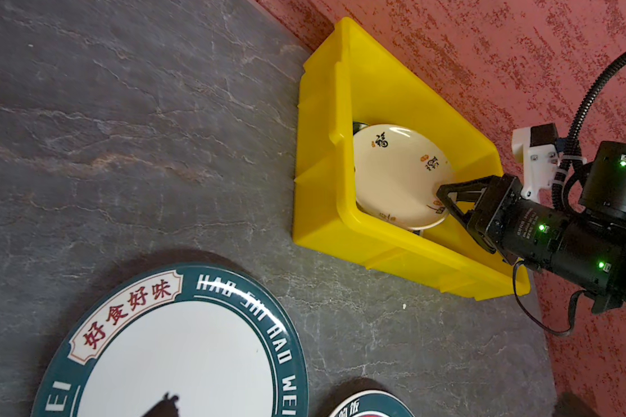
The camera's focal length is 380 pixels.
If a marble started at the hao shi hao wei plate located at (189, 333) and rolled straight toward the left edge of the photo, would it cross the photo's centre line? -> no
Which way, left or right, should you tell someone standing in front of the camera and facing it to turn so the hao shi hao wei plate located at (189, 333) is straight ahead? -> right
